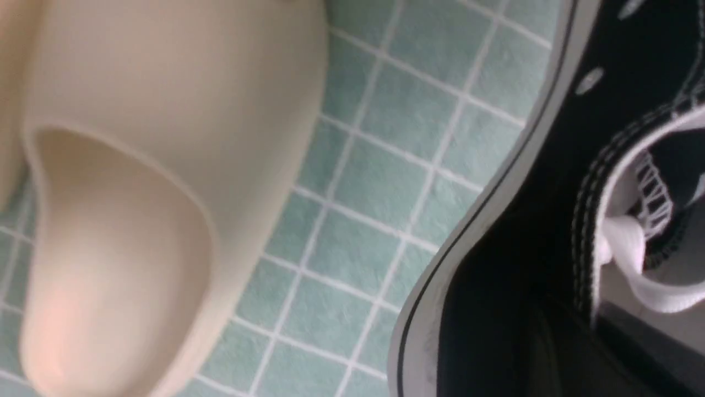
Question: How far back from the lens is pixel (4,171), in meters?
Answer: 0.238 meters

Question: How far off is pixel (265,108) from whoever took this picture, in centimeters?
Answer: 22.6 centimeters

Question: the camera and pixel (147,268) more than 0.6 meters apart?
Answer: no

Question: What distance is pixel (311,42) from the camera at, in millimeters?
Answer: 241 millimeters

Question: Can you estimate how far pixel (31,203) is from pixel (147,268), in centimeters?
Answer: 6.8 centimeters

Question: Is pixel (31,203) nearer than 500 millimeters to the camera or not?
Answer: yes

